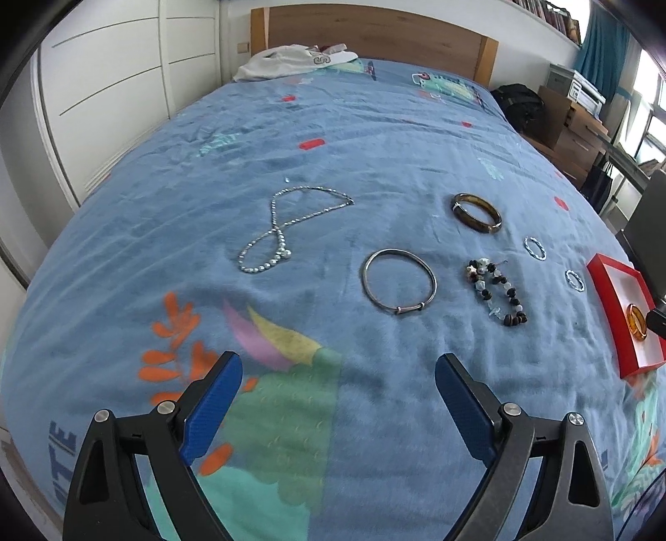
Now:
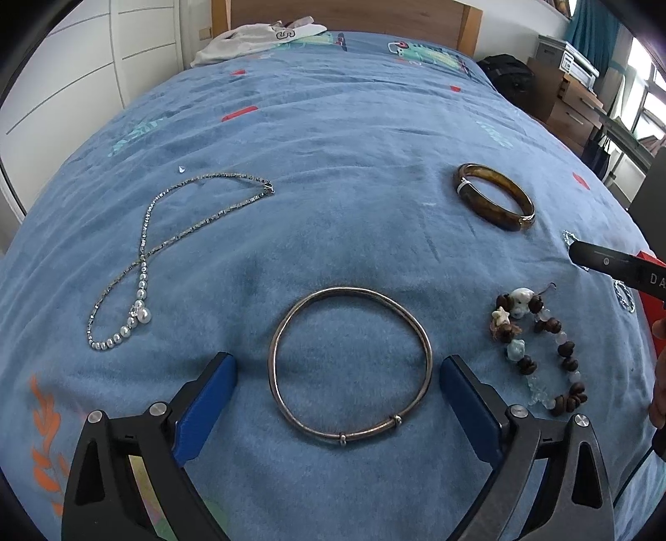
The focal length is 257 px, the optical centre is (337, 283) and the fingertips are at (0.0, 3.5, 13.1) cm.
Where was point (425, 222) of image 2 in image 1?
[433, 225]
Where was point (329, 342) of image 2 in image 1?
[389, 271]
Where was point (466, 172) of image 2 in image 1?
[459, 198]
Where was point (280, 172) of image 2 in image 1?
[354, 192]
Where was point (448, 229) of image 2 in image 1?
[445, 229]
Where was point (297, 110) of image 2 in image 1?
[353, 147]
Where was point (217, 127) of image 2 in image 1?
[302, 154]
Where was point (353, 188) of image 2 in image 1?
[396, 205]
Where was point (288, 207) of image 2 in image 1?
[363, 212]
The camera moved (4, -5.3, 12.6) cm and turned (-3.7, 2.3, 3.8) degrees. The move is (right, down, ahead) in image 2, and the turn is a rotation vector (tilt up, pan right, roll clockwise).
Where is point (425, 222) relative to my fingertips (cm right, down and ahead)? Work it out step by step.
In image 1: (433, 225)
Lens distortion: too large to triangulate
Depth by eye ≈ 14.2 cm
Right of the camera ≈ 5.2 cm
Down from the camera ≈ -3.6 cm
From the fingertips = (right, down, depth) - fingertips = (5.2, -3.6, 14.2) - (0.0, 3.5, 13.1) = (5.2, -7.1, 1.1) cm
Is that point where the fingertips would close? no
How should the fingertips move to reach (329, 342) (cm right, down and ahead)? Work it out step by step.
In image 1: (389, 271)
Lens distortion: small
Without the rotation = (389, 271) rotated by (3.7, -2.3, -3.8) degrees = (377, 251)
Parallax in y = 251 - 342 = -91 px
Pixels from centre = 251 - 283 = -32 px
Depth = (focal length · move down - pixels from centre · move ahead) / parallax = (257 · (-5.3) - (-32) · 12.6) / (-91) = (-1362.1 - (-403.2)) / (-91) = -958.9 / (-91) = 10.5 cm
Right of the camera = (x - centre x) · depth / focal length = (329 - 337) · 10.5 / 257 = -0.3 cm
Down from the camera = (y - centre y) · depth / focal length = (342 - 283) · 10.5 / 257 = 2.4 cm
From the fingertips = (right, down, depth) - fingertips = (-0.3, 2.4, 10.5) - (0.0, 3.5, 13.1) = (-0.3, -1.1, -2.6) cm
Is that point where the fingertips would close? maybe
